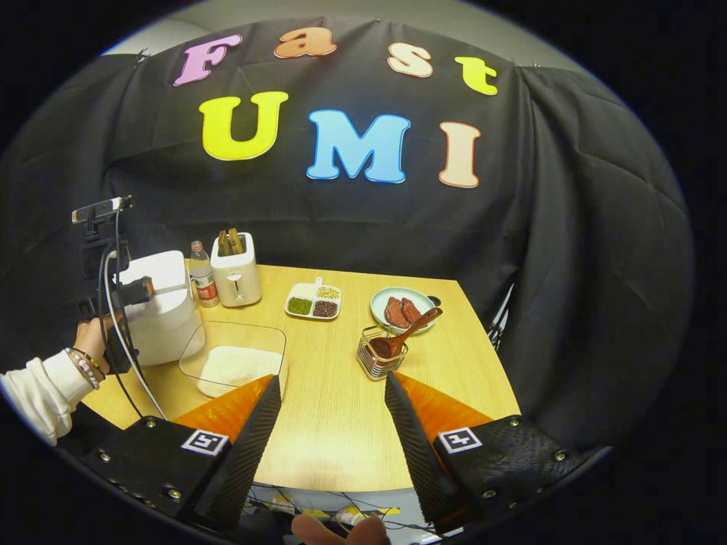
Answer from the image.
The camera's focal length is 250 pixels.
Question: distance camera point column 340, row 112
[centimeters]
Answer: 65.8 cm.

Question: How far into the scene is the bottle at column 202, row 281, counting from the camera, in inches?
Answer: 21.8 in.

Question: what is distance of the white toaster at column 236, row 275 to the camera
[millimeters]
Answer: 573 mm.

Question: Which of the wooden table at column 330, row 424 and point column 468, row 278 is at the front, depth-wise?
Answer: The wooden table at column 330, row 424.

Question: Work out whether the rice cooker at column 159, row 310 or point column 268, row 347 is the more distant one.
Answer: Point column 268, row 347.

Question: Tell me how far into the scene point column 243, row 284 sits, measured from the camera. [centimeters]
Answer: 59.9 cm.

